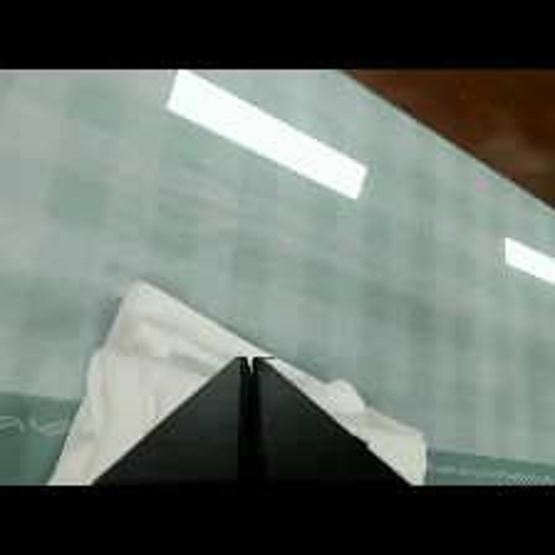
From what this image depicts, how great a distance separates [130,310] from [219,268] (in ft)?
0.29

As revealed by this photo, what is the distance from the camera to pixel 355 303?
57.0 cm

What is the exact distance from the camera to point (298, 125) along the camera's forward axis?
0.56 m

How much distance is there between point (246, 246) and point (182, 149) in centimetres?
9.4

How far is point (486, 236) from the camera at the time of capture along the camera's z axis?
0.74 metres

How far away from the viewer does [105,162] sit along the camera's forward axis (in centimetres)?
43.0

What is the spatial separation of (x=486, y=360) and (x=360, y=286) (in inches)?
8.71

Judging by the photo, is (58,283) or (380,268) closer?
(58,283)

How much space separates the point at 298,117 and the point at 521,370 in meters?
0.43

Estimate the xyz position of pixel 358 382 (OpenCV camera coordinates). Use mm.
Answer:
(92, 89, 553)

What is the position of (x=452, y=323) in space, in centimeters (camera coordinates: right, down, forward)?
(21.6, 4.1, 66.4)

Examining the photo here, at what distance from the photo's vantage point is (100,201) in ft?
1.39

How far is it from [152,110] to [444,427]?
0.43 metres

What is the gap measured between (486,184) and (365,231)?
0.26 meters

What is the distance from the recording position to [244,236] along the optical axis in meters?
0.50

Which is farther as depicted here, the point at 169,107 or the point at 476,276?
the point at 476,276

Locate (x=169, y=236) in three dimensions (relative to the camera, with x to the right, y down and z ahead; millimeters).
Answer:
(-68, -38, 453)

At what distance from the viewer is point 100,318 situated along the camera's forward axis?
16.00 inches

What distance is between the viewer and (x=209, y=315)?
463 millimetres

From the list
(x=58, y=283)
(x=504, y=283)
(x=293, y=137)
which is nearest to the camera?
(x=58, y=283)

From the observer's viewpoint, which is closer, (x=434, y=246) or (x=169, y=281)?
(x=169, y=281)

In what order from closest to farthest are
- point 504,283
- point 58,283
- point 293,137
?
point 58,283 < point 293,137 < point 504,283

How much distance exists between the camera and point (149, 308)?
42.5 cm
